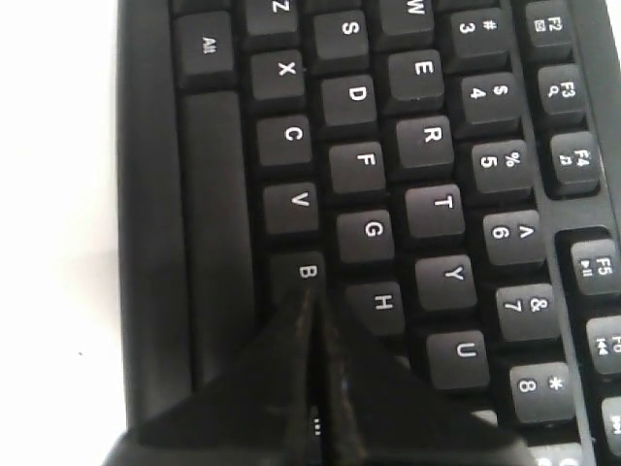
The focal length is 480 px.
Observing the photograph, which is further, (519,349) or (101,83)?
(101,83)

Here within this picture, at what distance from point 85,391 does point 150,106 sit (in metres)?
0.085

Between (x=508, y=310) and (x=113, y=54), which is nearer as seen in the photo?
(x=508, y=310)

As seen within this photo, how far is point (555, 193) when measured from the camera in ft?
0.417

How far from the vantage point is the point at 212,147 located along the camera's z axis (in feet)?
0.432

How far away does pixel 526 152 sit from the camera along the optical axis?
0.127 m

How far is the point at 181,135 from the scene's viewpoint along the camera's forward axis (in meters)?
0.135

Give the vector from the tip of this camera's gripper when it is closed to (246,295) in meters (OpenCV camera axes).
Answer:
(-0.018, -0.013, 0.005)

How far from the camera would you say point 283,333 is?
90 mm

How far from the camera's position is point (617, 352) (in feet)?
0.389

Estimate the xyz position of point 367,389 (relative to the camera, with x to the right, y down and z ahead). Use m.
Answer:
(0.008, 0.026, 0.070)

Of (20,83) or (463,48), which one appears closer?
(463,48)

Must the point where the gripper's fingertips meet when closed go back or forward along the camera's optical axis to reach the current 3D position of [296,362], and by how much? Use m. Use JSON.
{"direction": "back", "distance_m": 0.040}

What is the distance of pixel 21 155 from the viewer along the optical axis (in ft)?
0.492

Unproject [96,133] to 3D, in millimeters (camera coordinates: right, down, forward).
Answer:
(-66, -25, 150)

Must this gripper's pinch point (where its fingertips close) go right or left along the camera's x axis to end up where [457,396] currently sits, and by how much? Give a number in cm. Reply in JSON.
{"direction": "right", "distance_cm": 3.5}

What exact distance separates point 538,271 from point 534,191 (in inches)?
0.83

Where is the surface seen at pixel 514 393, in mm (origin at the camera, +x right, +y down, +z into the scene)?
(50, 44, 118)

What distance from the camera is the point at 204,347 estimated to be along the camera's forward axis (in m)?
0.125

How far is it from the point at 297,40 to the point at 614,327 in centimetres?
11.1

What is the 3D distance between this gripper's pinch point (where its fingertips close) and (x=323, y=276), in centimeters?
1.8

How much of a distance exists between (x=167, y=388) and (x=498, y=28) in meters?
0.131

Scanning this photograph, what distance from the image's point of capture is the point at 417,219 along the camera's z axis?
12.6cm

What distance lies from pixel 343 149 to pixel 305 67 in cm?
2.7

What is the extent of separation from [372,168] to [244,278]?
1.76 inches
